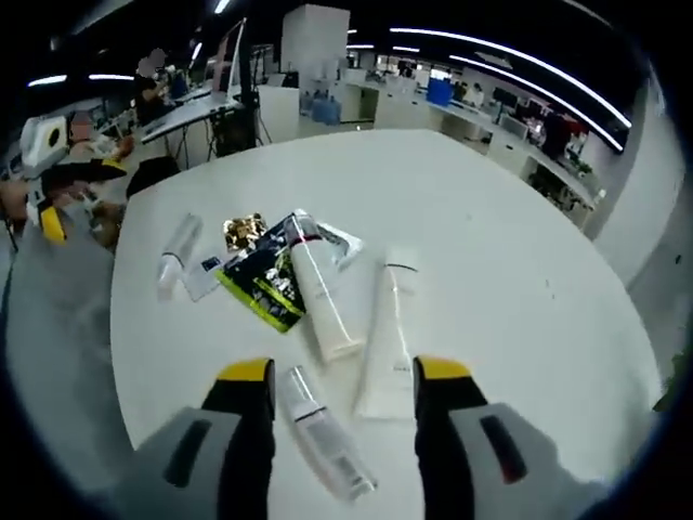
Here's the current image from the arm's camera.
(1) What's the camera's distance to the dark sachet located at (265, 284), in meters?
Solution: about 0.240 m
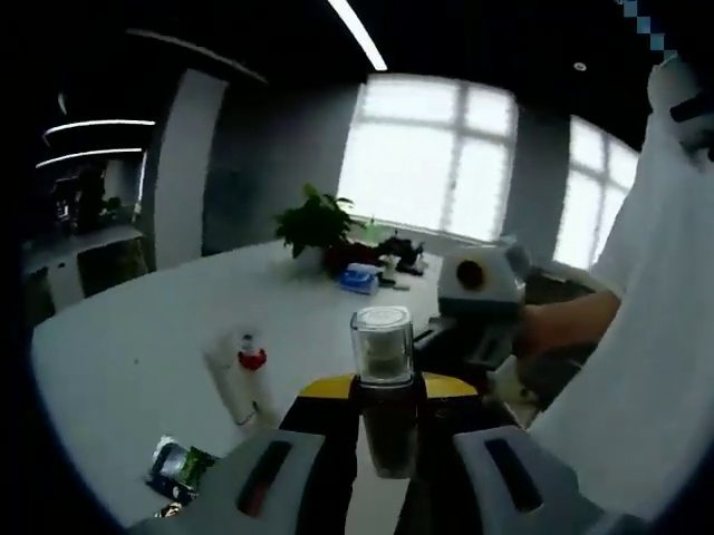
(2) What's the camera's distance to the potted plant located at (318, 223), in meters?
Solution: about 0.977 m
